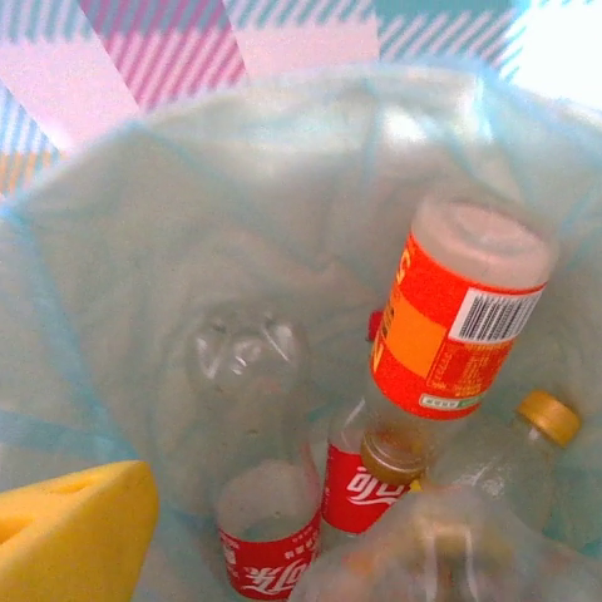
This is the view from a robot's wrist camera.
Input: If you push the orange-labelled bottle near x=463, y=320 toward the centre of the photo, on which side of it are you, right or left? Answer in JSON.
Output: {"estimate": "right"}
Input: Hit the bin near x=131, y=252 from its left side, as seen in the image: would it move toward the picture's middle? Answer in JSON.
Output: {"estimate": "yes"}
